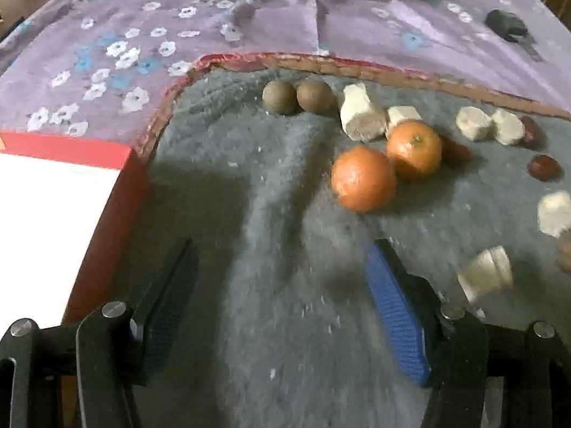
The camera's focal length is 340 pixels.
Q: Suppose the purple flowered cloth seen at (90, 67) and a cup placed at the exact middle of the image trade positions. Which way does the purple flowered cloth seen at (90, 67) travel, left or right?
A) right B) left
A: A) right
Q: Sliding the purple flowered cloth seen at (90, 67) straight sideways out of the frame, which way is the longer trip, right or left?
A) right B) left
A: A) right
